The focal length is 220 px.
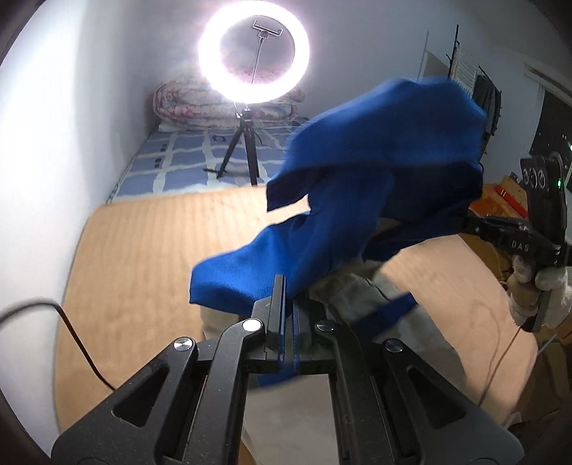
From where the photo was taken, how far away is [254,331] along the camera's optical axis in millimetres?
75

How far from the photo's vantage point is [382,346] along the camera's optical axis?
65mm

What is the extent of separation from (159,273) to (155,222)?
12.6 cm

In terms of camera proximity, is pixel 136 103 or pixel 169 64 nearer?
pixel 136 103

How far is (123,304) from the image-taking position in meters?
0.235

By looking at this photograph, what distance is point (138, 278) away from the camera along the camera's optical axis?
275 mm

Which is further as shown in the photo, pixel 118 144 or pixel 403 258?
pixel 118 144

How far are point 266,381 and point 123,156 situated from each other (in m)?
0.747

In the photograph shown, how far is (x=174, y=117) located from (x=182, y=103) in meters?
0.073

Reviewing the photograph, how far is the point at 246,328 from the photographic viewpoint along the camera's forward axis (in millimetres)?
77

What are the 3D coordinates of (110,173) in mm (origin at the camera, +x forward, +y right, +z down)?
(469, -496, -155)

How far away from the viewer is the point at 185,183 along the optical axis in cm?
51.9

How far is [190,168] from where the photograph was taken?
58.7 cm

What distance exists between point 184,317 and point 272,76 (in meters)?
0.485

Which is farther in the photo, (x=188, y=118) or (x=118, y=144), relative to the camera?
(x=188, y=118)

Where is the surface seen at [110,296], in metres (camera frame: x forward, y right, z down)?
(0.236, -0.254, 0.098)

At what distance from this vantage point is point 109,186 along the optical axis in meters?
0.462
